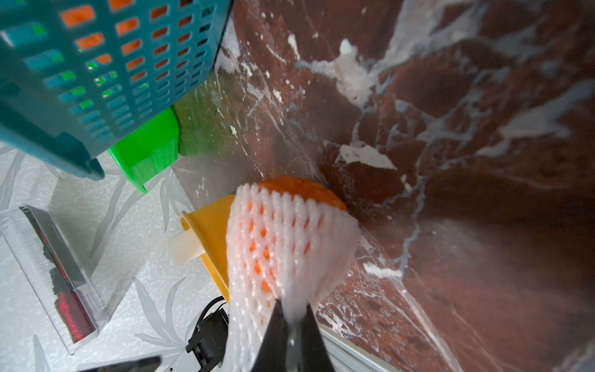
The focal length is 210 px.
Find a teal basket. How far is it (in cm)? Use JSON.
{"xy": [100, 62], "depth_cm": 8.0}
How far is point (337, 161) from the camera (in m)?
0.111
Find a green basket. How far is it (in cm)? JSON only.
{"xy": [145, 152], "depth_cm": 30.2}
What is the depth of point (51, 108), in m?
0.080
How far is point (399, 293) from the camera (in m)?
0.119
